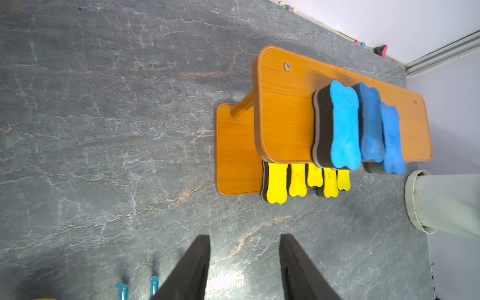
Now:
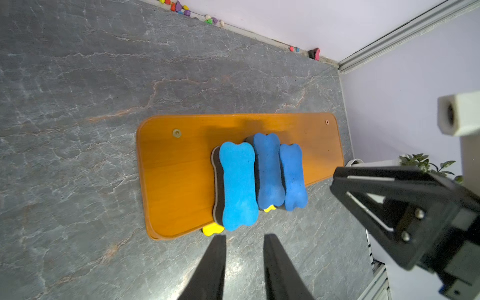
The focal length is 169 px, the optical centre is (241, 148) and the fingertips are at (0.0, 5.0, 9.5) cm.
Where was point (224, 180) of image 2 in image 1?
[333, 115]
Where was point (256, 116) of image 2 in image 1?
[351, 74]
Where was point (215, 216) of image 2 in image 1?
[316, 154]
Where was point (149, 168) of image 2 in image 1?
[264, 90]
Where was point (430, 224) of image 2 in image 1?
out of view
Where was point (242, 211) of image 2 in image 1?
[347, 152]
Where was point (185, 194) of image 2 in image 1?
[290, 125]
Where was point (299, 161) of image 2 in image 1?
[396, 125]
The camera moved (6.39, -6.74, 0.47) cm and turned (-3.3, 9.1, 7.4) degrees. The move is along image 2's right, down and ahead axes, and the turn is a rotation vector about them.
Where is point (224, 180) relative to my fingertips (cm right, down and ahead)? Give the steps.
Match in image 1: (333, 115)
Lens distortion: small
Without the rotation = (333, 115) rotated by (3.3, -9.1, -7.4) degrees = (297, 98)
Parallax in y = 98 - 180 = -82 px
Pixels from centre = 98 - 148 = -50 px
Depth = (focal length * move down - pixels from centre * move ahead) / parallax = (169 * (-6.74) - (-50) * 0.47) / (-82) = (-1139.06 - (-23.5)) / (-82) = -1115.56 / (-82) = 13.6 cm
Right of the camera = (x - centre x) * depth / focal length = (224 - 241) * 13.6 / 169 = -1.4 cm
Down from the camera = (y - centre y) * depth / focal length = (180 - 148) * 13.6 / 169 = 2.6 cm
From the fingertips = (right, down, depth) - fingertips = (-1.4, 2.6, 13.6) - (0.0, 5.0, 9.5) = (-1.4, -2.4, 4.1) cm
Between the fingers? no
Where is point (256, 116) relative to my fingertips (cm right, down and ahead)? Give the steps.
Match in image 1: (351, 74)
Lens distortion: small
Without the rotation = (351, 74) rotated by (3.3, -9.1, -7.4) degrees = (308, 57)
Parallax in y = 57 - 116 = -59 px
Pixels from centre = 57 - 148 = -91 px
Depth = (focal length * move down - pixels from centre * move ahead) / parallax = (169 * (-6.74) - (-91) * 0.47) / (-59) = (-1139.06 - (-42.77)) / (-59) = -1096.29 / (-59) = 18.6 cm
Right of the camera: about 1.7 cm
Down from the camera: about -3.3 cm
From the fingertips = (right, down, depth) - fingertips = (1.7, -3.3, 18.6) - (0.0, 5.0, 9.5) = (1.7, -8.3, 9.1) cm
Between the fingers? no
